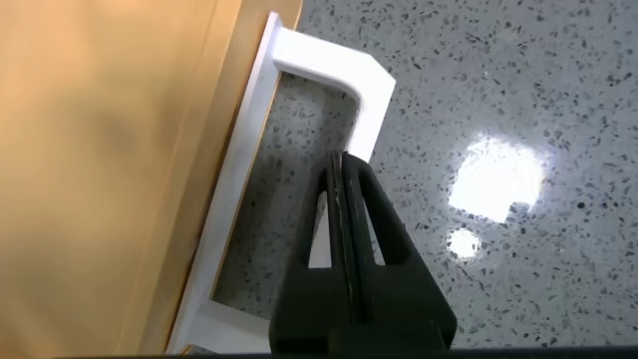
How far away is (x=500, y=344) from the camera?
0.570ft

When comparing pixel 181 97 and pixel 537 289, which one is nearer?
pixel 181 97

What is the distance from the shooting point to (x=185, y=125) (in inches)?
4.17

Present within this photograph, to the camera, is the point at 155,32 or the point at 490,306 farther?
the point at 490,306

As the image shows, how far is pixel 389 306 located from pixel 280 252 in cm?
11.0

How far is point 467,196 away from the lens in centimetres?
17.1

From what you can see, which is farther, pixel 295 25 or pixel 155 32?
pixel 295 25

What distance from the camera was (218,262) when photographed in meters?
0.155

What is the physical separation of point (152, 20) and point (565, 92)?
0.630ft

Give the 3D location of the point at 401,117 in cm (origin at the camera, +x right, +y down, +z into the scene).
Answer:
(4.7, -3.3, 17.2)

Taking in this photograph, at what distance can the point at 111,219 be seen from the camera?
114 mm

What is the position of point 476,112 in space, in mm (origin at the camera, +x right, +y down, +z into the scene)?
(86, -35, 168)

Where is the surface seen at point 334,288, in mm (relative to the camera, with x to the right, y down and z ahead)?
(6, 30, 87)

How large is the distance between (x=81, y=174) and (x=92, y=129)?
1.7 centimetres

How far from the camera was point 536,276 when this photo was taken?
17.0 centimetres

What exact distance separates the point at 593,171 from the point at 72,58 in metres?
0.238

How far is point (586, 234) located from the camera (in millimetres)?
167

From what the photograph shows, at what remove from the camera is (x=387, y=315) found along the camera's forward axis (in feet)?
0.253

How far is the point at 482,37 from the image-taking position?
0.165 meters

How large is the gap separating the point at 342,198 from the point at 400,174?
0.238 ft

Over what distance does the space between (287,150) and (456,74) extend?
0.321 ft
